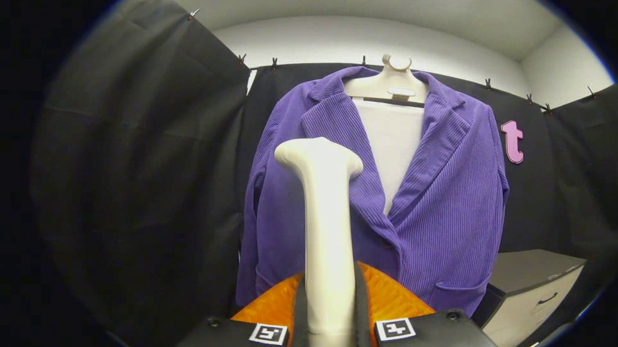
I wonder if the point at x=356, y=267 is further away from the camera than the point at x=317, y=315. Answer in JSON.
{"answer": true}
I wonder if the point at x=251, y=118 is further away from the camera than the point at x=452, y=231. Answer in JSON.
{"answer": true}
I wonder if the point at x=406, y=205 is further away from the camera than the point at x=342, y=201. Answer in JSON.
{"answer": true}
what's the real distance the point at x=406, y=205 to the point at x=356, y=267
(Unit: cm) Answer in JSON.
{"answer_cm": 16.3}
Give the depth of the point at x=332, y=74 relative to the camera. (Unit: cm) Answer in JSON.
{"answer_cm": 34.5}
